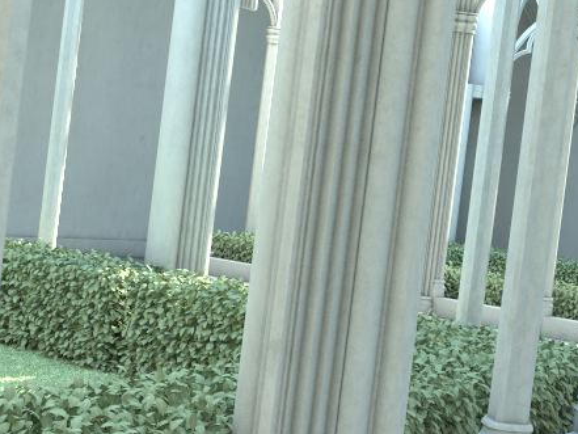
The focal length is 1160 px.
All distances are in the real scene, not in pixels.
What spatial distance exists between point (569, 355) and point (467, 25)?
292 inches

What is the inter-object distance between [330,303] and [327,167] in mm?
454

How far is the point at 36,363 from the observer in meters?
9.50

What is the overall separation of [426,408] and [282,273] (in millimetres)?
1887

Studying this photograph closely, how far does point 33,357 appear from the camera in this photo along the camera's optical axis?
32.1 ft

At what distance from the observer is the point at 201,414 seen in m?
4.53

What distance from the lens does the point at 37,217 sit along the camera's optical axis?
1988 centimetres

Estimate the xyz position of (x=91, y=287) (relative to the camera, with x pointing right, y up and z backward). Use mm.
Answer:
(-1611, -577, -9551)

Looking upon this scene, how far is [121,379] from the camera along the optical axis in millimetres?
9309

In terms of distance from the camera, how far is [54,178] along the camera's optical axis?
11.4 meters

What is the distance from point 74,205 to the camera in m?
20.5

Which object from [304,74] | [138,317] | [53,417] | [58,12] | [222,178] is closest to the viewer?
[304,74]

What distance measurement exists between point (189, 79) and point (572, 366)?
15.0ft

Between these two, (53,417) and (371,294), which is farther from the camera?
(53,417)

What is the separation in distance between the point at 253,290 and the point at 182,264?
6.23 m

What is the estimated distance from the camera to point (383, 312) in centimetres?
395

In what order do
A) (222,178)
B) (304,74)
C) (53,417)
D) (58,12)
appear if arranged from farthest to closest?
(222,178) → (58,12) → (53,417) → (304,74)

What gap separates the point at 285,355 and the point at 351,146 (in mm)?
730

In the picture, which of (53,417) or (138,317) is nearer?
(53,417)

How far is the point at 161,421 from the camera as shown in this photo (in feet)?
13.6

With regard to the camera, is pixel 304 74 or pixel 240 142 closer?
pixel 304 74

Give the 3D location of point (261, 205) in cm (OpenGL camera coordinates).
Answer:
(-10, 4, -419)

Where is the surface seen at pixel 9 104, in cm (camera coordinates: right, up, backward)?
(-64, 26, -270)
